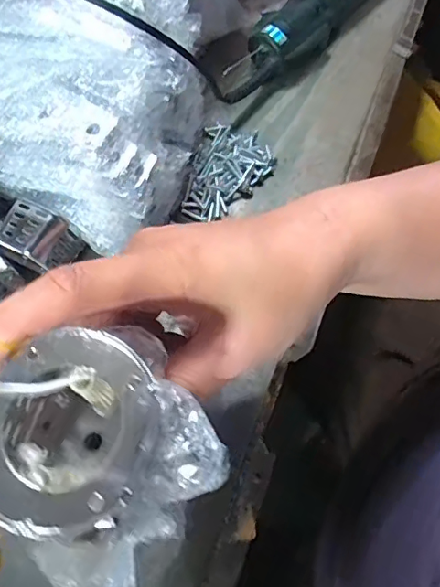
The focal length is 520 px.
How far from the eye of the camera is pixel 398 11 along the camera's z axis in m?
0.51

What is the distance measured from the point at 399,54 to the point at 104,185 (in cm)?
32.7

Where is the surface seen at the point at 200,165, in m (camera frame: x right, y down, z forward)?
(-0.015, -0.104, 0.409)

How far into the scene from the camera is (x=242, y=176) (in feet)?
1.33

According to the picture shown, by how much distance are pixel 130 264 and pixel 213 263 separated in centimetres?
3.2

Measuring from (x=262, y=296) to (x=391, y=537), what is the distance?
0.29m

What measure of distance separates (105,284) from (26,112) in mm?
199

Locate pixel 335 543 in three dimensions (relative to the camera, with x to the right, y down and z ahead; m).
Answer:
(0.091, 0.196, 0.417)

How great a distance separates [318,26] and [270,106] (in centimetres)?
8.1

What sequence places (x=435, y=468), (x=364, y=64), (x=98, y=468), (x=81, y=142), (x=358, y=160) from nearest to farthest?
(x=98, y=468), (x=81, y=142), (x=435, y=468), (x=358, y=160), (x=364, y=64)

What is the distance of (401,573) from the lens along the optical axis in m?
0.39

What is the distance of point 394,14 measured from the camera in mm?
506

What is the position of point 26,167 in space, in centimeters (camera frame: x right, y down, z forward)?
(-12.1, -7.9, 31.9)

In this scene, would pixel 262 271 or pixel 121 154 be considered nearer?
pixel 262 271

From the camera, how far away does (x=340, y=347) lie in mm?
535

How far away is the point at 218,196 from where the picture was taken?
403mm

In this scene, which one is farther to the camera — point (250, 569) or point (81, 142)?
point (250, 569)

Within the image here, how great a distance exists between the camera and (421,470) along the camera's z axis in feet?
1.30

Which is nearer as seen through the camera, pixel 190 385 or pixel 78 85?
pixel 190 385

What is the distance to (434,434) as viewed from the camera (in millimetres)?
393

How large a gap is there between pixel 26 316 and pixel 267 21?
389mm

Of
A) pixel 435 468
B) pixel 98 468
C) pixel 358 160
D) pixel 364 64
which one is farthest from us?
pixel 364 64

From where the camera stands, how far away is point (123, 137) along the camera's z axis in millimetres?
324
